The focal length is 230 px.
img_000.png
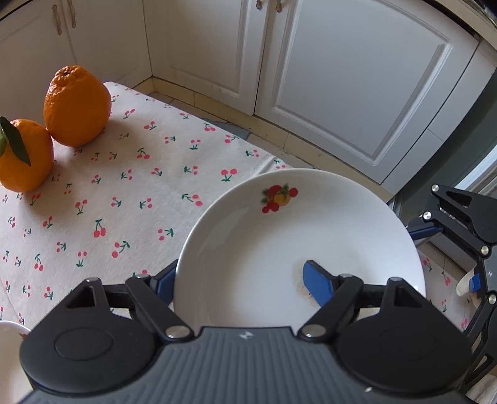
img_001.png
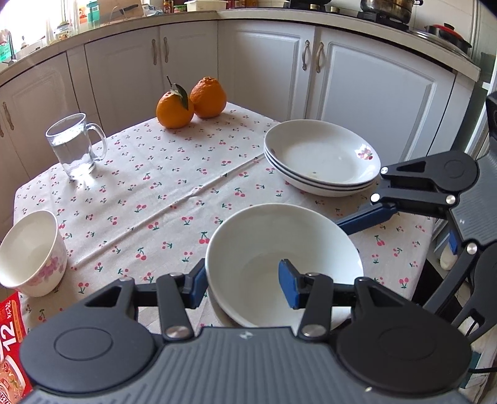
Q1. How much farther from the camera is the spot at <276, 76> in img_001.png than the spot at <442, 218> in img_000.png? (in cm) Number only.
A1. 86.0

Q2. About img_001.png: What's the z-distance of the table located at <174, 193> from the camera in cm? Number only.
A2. 31.0

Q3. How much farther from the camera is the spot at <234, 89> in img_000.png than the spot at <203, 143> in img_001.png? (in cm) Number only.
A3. 44.0

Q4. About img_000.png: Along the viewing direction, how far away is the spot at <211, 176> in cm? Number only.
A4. 20.5

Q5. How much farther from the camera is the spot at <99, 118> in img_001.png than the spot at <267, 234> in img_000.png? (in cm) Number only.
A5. 73.2

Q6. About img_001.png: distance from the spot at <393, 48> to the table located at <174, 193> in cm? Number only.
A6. 87.8

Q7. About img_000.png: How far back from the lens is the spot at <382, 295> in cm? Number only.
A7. 8.4

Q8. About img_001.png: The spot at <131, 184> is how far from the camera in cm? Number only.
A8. 31.9

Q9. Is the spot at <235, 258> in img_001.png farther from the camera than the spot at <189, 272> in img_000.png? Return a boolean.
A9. true

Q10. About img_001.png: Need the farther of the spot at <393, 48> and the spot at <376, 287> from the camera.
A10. spot at <393, 48>

